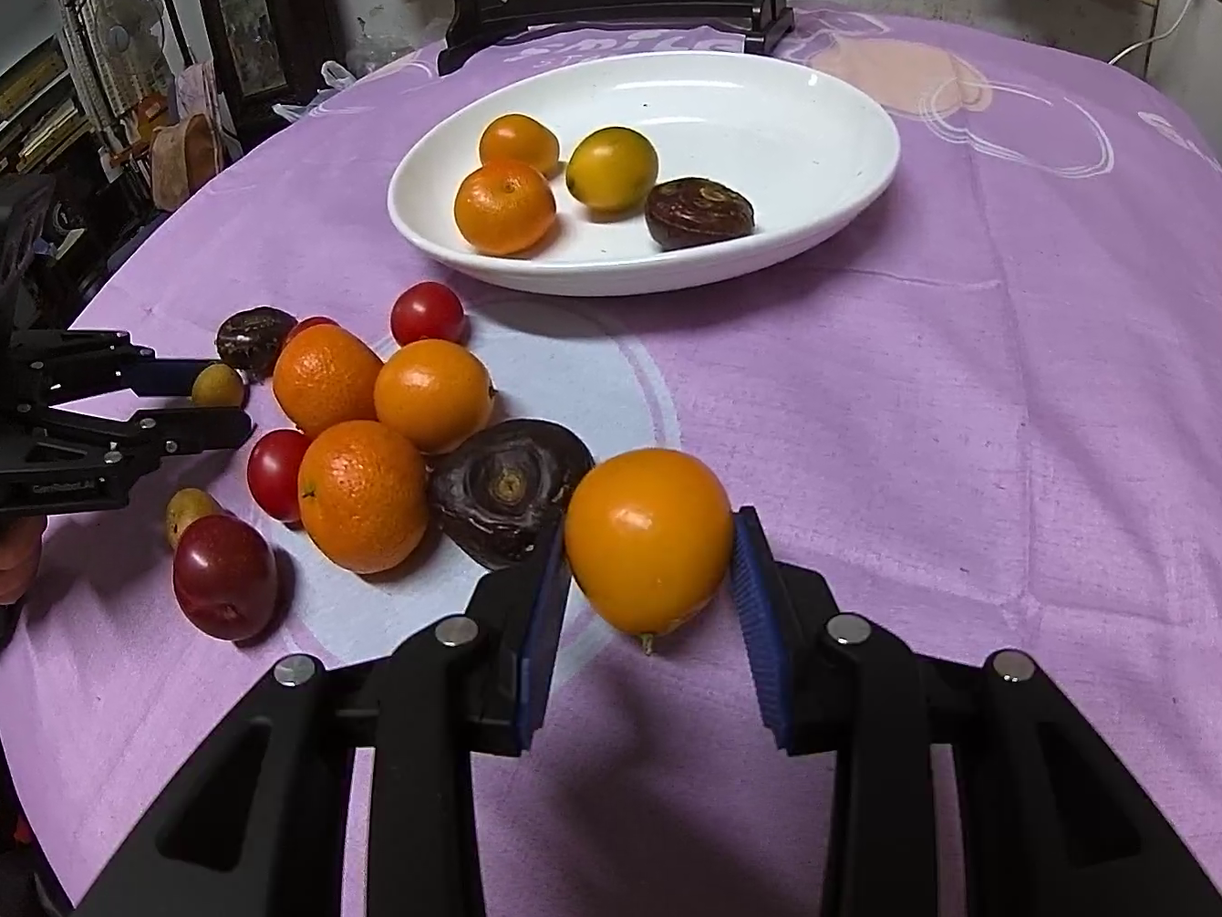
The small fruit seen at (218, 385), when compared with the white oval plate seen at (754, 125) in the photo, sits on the left.
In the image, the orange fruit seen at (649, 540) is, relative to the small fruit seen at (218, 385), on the right.
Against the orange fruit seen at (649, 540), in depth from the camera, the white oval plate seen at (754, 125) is farther.
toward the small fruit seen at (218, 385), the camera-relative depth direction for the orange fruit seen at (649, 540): farther
